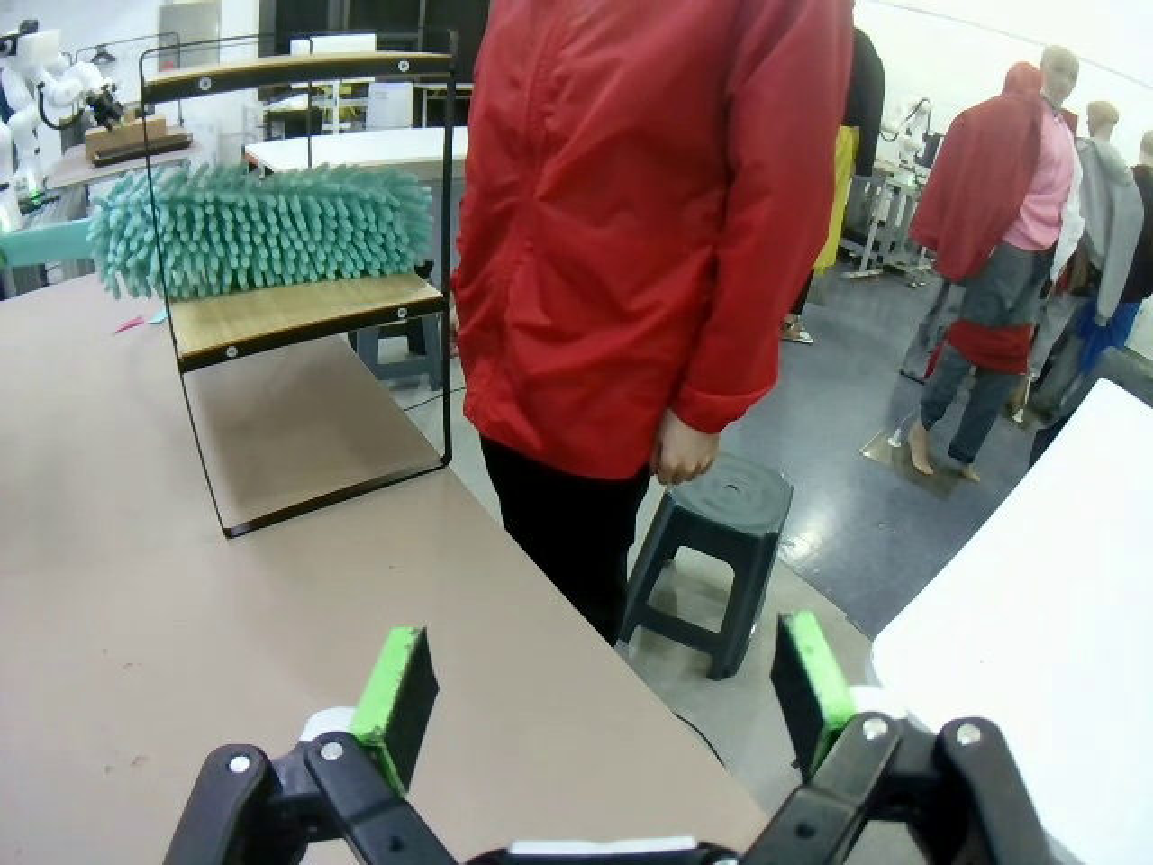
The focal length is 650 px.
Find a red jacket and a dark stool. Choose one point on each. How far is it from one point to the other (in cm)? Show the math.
Red jacket: at (649, 235), depth ≈ 55.7 cm
Dark stool: at (712, 539), depth ≈ 126.2 cm
Difference across the image ≈ 42.4 cm
Depth difference = 126.2 - 55.7 = 70.5 cm
Total distance = √(difference across the image² + depth difference²) = √(42.4² + 70.5²) = 82.3 cm
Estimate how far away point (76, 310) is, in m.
0.77
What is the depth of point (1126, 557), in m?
0.57
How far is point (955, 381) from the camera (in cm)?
203.1
